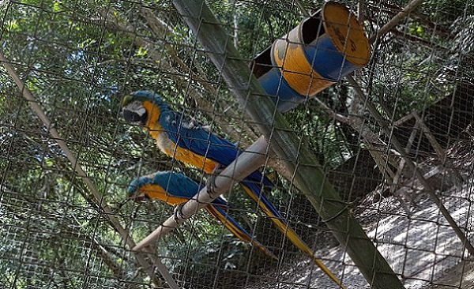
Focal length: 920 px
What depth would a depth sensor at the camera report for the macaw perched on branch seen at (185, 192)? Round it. 3.1 metres
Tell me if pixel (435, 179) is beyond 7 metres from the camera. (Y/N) N
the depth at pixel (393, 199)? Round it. 2.9 metres
